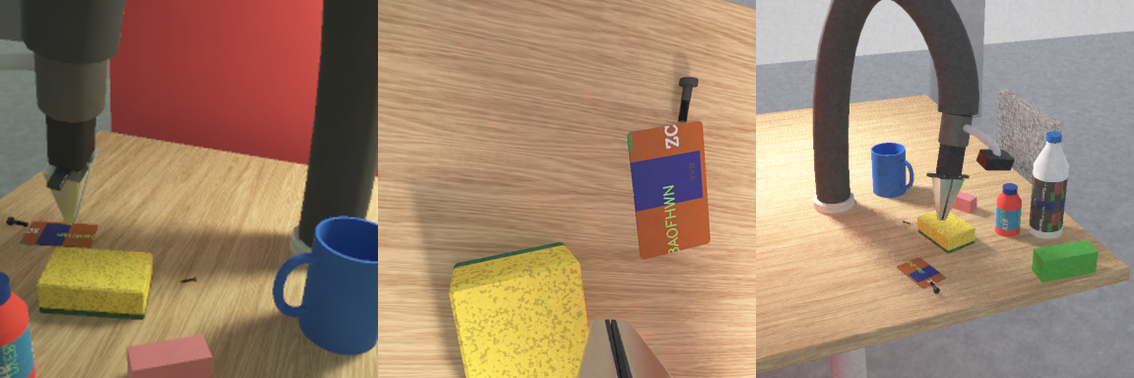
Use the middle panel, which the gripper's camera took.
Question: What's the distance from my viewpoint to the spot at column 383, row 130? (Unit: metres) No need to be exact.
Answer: 0.18 metres

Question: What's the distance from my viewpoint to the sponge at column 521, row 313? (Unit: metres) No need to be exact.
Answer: 0.17 metres

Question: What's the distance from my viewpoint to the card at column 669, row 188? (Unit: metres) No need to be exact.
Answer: 0.23 metres

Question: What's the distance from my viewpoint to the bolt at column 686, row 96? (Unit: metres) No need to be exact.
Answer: 0.21 metres

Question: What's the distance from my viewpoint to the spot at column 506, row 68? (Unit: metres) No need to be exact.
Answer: 0.19 metres

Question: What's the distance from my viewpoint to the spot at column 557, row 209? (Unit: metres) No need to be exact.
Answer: 0.21 metres

